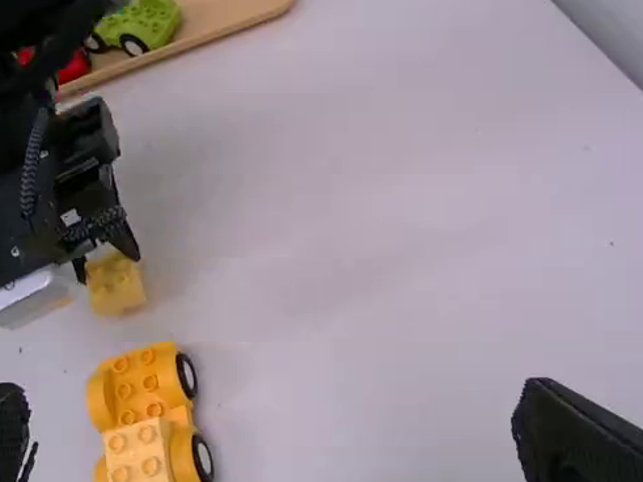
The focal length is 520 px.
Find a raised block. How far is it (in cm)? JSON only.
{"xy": [143, 473], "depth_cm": 25.8}
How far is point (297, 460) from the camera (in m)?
0.287
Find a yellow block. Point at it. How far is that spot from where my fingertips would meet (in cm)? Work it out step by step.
Where the fingertips would meet: at (275, 410), depth ≈ 9.5 cm
Yellow block: at (115, 283), depth ≈ 33.3 cm
Forward = object depth - fingertip depth = 33.3 - 9.5 = 23.8 cm
Right of the fingertips ≈ -10.2 cm
Down from the fingertips ≈ 0.5 cm
Total distance = √(forward² + right² + down²) = √(23.8² + (-10.2)² + 0.5²) = 25.9 cm
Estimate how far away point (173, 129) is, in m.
0.423
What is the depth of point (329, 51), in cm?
43.4
